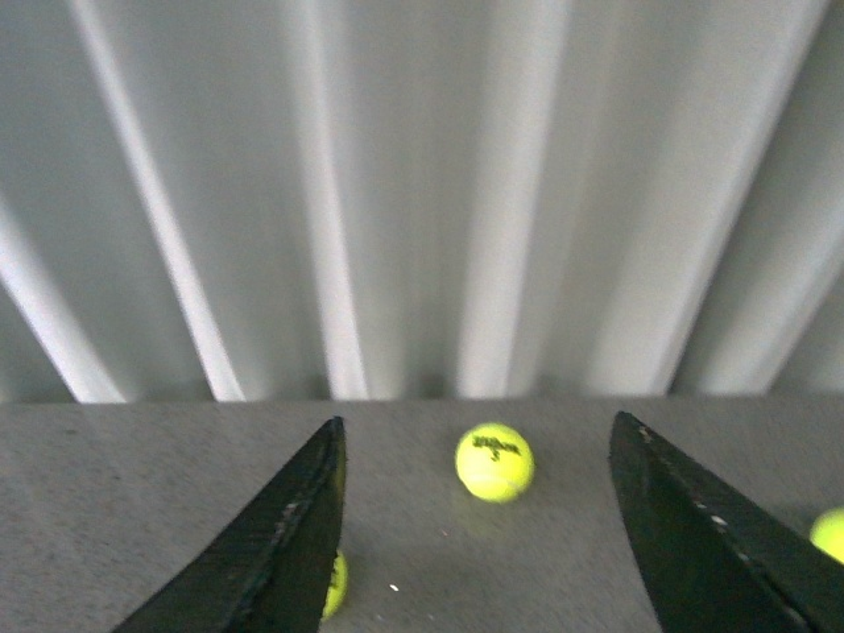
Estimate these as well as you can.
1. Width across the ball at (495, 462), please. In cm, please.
The ball at (495, 462): about 7.2 cm.
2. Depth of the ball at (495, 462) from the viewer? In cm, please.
The depth is 46.3 cm.
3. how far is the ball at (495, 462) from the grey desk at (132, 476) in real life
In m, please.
Approximately 0.345 m.
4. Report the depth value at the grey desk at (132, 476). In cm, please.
That's 50.0 cm.
